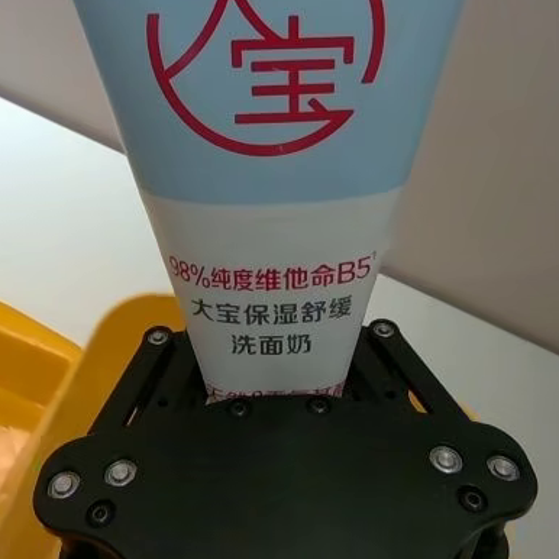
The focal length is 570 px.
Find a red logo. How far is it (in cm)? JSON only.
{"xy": [304, 110], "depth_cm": 8.0}
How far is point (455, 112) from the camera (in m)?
0.335
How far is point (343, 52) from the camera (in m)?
0.076
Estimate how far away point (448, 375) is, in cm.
41.2
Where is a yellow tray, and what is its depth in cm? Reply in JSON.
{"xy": [9, 390], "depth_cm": 30.9}
